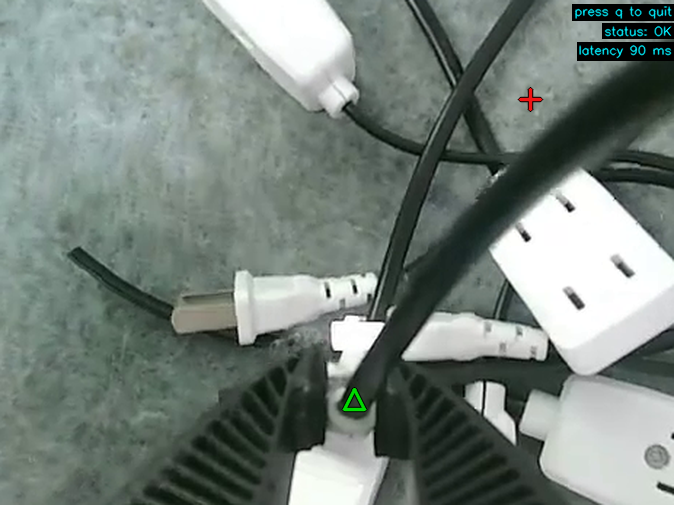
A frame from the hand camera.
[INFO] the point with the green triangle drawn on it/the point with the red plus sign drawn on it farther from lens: the point with the red plus sign drawn on it
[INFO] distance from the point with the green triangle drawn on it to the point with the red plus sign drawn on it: 10cm
